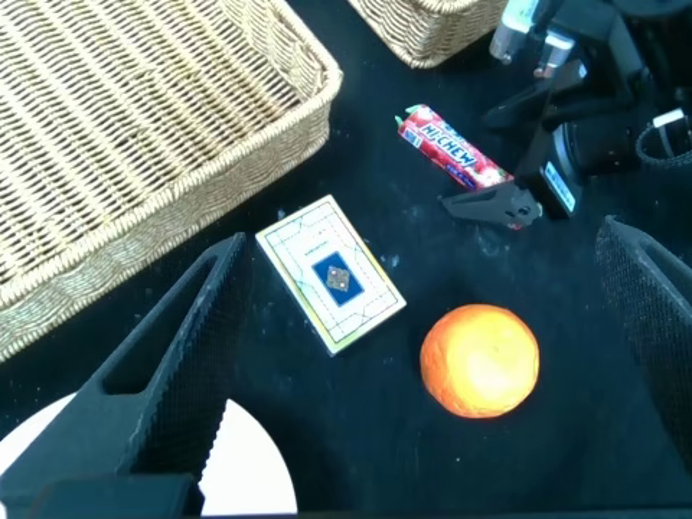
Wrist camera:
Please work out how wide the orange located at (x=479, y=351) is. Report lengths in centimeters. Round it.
7 cm

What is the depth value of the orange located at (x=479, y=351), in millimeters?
265 mm

